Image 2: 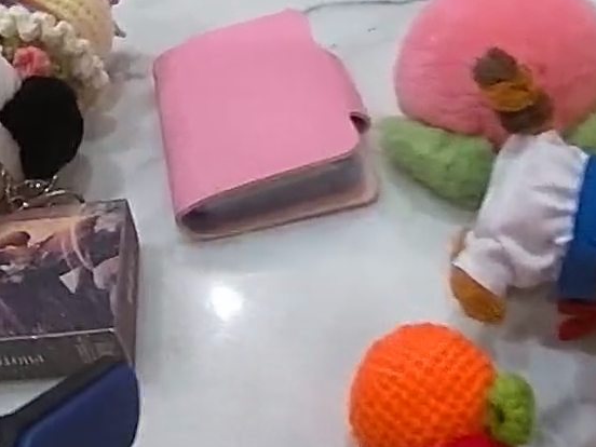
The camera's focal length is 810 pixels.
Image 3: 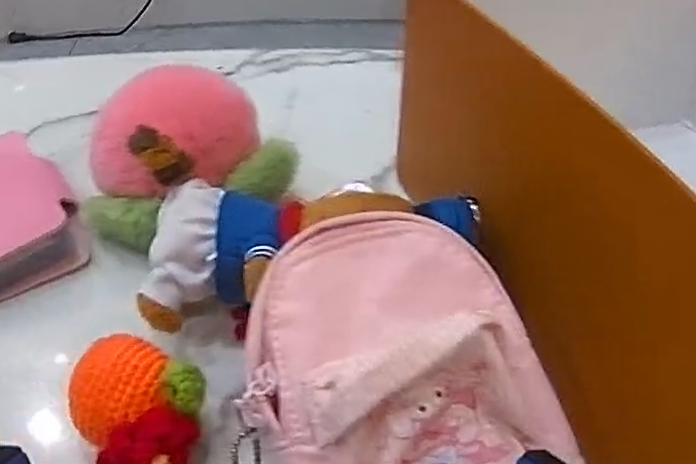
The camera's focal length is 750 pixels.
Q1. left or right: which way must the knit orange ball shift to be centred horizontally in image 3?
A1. right

